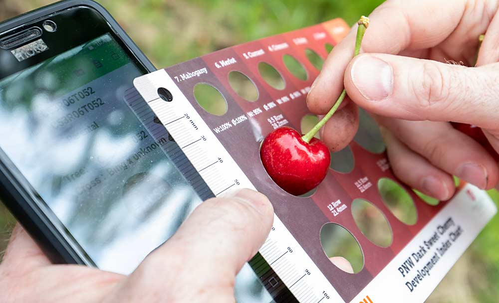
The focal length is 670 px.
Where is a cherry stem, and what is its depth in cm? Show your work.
Location: (343, 94)
Opposite edges: (308, 142), (368, 18)
Apparent size = √((368 − 308)² + (142 − 18)²) = 138 px
Real size ≈ 4.8 cm
Distance = focal length × real size ÷ apparent size = 670 × 4.8 ÷ 138 = 23.3 cm
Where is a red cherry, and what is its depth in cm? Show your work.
Location: (294, 160)
Opposite edges: (264, 139), (323, 179)
Apparent size = √((323 − 264)² + (179 − 139)²) = 71 px
Real size ≈ 2.4 cm
Distance = focal length × real size ÷ apparent size = 670 × 2.4 ÷ 71 = 22.6 cm
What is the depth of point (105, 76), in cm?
23.3
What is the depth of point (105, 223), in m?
0.215
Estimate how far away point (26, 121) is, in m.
0.219
